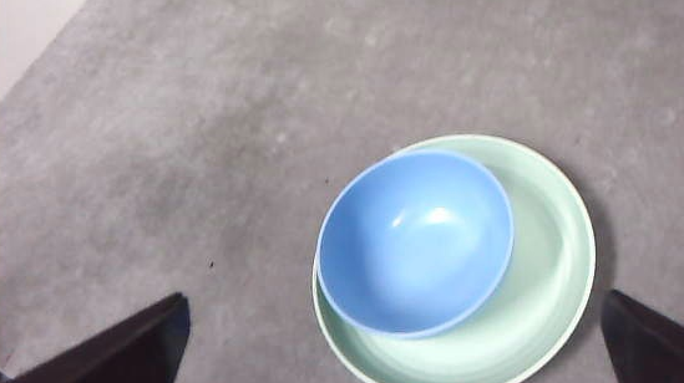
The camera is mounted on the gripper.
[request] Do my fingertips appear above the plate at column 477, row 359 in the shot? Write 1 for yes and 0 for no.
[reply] 1
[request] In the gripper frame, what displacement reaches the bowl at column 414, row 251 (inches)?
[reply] Right 0.6 inches, then down 5.3 inches, then forward 10.5 inches
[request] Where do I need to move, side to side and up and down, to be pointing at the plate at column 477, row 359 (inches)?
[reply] Right 2.1 inches, then down 6.8 inches
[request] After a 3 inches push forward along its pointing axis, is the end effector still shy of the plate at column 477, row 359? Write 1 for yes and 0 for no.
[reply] 1
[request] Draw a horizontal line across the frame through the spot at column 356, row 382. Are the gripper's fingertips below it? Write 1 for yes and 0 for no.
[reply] 0
